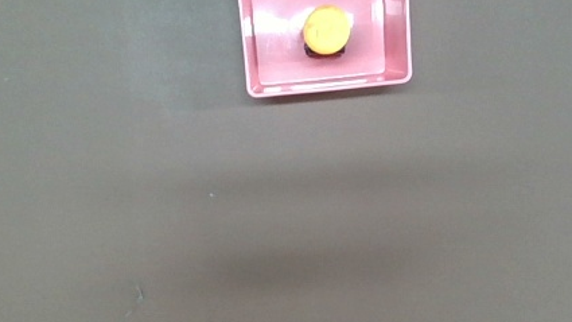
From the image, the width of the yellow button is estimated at 3.9 cm.
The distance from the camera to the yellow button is 42.9 cm.
